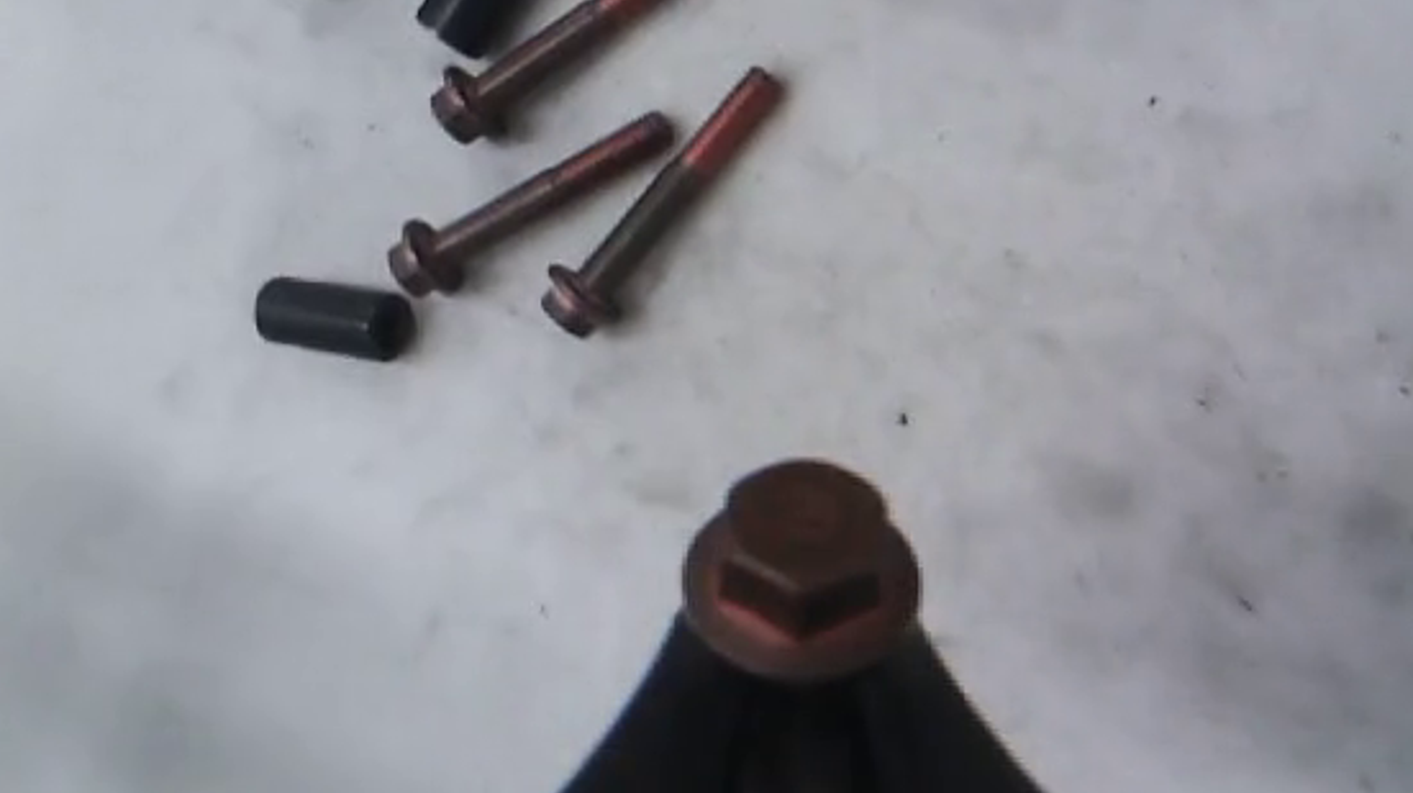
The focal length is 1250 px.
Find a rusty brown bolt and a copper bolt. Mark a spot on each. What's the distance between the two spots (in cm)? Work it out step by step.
Rusty brown bolt: pixel (803, 573), depth ≈ 10.0 cm
Copper bolt: pixel (473, 103), depth ≈ 29.1 cm
Difference across the image ≈ 10.7 cm
Depth difference = 29.1 - 10.0 = 19.1 cm
Distance = sqrt(difference across the image^2 + depth difference^2) = sqrt(10.7^2 + 19.1^2) = 21.9 cm
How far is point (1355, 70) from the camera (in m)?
0.245
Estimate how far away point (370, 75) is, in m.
0.318
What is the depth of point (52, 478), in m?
0.349
